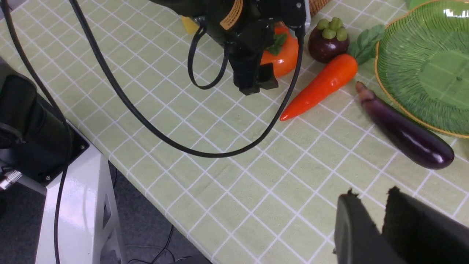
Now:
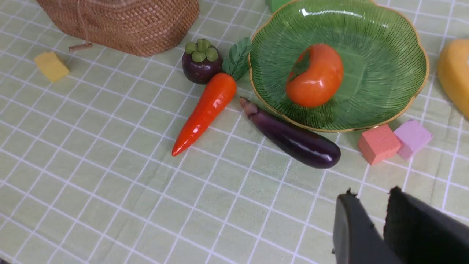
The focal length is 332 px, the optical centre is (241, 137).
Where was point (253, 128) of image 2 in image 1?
[363, 114]
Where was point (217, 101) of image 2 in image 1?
[335, 80]
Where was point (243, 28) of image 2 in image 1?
[374, 18]
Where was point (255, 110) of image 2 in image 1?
[371, 97]
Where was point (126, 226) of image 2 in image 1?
[225, 170]
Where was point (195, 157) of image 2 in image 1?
[299, 127]
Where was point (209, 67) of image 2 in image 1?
[334, 46]
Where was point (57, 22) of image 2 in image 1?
out of view
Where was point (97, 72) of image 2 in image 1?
hidden
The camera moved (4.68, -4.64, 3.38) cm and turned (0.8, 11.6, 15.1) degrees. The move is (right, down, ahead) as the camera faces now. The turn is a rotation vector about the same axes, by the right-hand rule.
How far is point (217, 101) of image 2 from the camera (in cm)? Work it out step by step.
Same point in image 1: (335, 80)
Lens distortion: small
Corrected for the turn = (335, 80) rotated by (-0.8, -11.6, -15.1) degrees = (249, 73)
Parallax in x = 249 - 217 = 32 px
Pixels from centre = 249 - 241 = 8 px
Depth = (focal length * move right - pixels from centre * move ahead) / parallax = (332 * 4.68 - 8 * 3.38) / 32 = (1553.76 - 27.04) / 32 = 1526.72 / 32 = 47.7 cm
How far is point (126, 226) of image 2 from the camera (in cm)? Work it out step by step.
Same point in image 1: (225, 170)
Lens distortion: small
Corrected for the turn = (225, 170) rotated by (-0.8, -11.6, -15.1) degrees = (167, 188)
Parallax in x = 167 - 126 = 41 px
Pixels from centre = 167 - 241 = -74 px
Depth = (focal length * move right - pixels from centre * move ahead) / parallax = (332 * 4.68 - (-74) * 3.38) / 41 = (1553.76 - (-250.12)) / 41 = 1803.88 / 41 = 44.0 cm
